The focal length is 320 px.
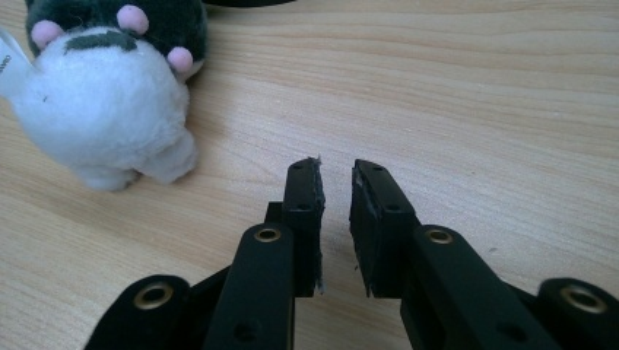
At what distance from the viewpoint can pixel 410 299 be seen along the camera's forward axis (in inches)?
2.80

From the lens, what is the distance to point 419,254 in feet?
0.220

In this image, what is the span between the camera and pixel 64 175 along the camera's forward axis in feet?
0.471

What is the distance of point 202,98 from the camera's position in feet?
0.515

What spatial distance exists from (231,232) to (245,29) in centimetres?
11.5

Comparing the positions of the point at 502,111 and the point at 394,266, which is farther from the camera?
the point at 502,111

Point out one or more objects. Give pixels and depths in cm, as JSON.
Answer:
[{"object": "plush toy", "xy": [101, 95], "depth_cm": 9.8}]

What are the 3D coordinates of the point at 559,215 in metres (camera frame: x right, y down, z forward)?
(0.095, 0.015, 0.119)

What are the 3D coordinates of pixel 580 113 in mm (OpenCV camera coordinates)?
(119, -27, 138)

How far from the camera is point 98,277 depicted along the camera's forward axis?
122 mm

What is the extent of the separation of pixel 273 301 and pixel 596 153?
14.8 centimetres

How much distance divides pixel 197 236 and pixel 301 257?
0.214 feet

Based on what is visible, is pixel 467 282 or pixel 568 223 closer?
pixel 467 282

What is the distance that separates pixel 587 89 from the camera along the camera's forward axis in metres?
0.143

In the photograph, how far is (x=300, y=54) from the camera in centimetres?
16.5

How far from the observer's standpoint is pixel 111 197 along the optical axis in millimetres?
137

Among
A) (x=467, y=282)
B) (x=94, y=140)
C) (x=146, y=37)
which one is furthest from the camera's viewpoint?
(x=146, y=37)

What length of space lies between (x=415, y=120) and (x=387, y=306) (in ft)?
0.263
